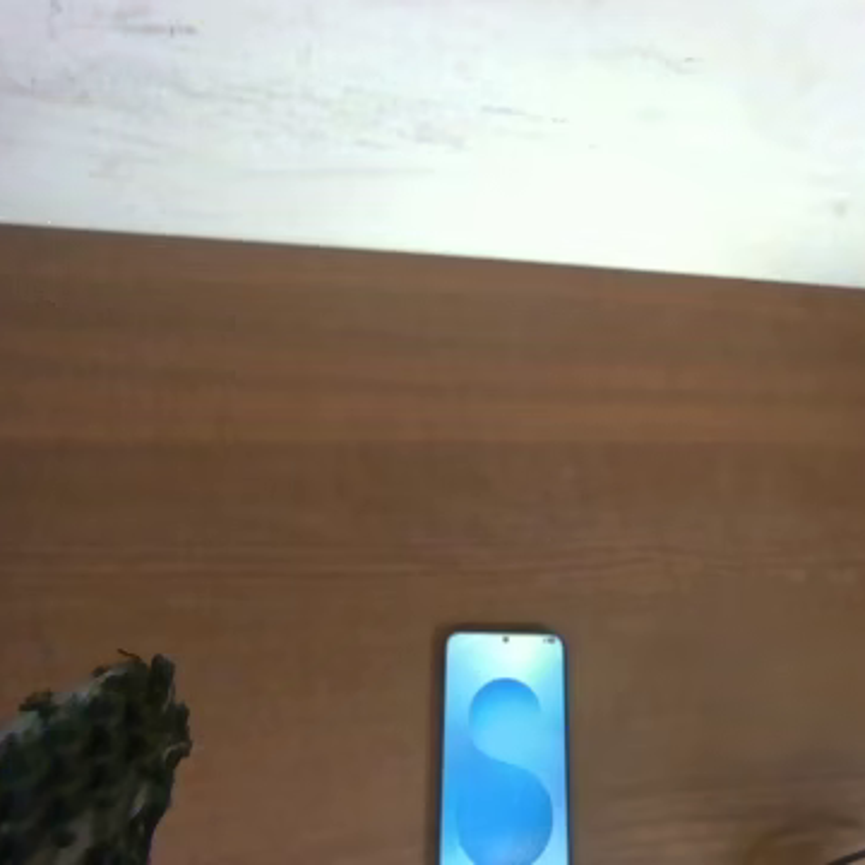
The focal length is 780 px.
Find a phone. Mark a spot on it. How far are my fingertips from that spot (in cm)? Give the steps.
Where the fingertips would meet: at (543, 710), depth ≈ 9.5 cm
Phone: at (505, 815), depth ≈ 43.9 cm
Forward = object depth - fingertip depth = 43.9 - 9.5 = 34.4 cm
Right of the fingertips ≈ -2.5 cm
Down from the fingertips ≈ 18.2 cm
Distance = √(forward² + right² + down²) = √(34.4² + (-2.5)² + 18.2²) = 39.0 cm
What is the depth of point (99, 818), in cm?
8.2
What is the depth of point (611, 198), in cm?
54.7
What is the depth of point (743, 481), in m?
0.58
